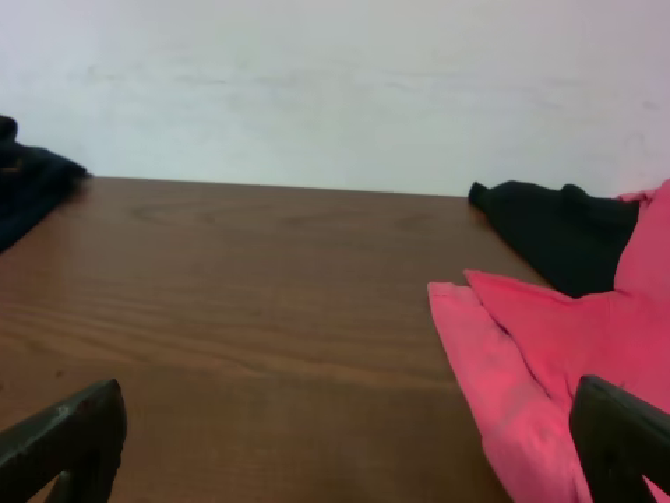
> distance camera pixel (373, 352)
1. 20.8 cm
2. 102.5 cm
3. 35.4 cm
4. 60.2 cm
3
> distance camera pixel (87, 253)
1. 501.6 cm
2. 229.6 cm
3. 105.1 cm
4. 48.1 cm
4
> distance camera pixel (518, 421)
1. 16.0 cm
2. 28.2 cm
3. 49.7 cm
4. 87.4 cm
2
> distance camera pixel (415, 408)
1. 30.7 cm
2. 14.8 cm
1
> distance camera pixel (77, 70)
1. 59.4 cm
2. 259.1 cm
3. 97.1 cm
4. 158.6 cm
1
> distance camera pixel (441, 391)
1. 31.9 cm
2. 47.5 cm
1
